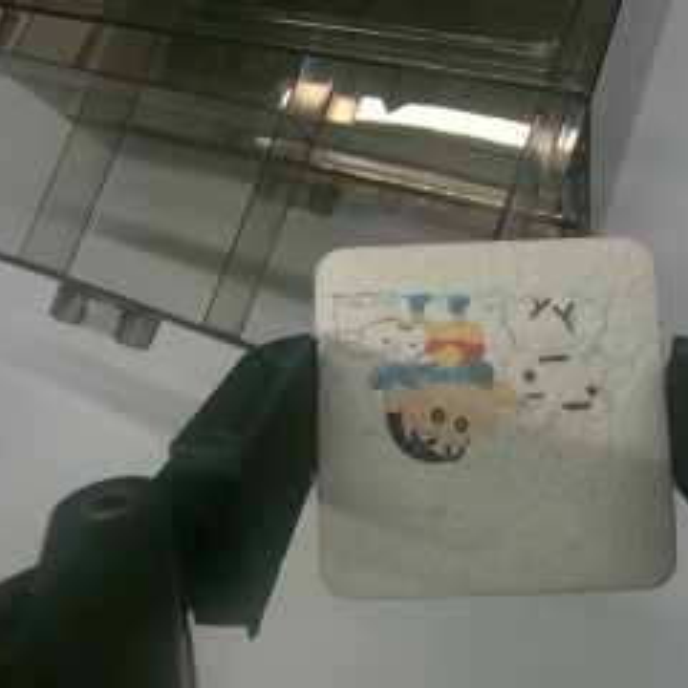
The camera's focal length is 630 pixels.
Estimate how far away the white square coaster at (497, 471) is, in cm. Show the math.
Physical size ≈ 4.7 cm
Edge pixels: (486, 245), (498, 592)
Size in pixels = √((498 - 486)² + (592 - 245)²) = 347 px
Distance = focal length × physical size / size in pixels = 630 × 4.7 / 347 = 8.5 cm
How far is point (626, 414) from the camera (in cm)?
8.6
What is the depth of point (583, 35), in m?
0.136
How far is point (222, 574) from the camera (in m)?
0.066
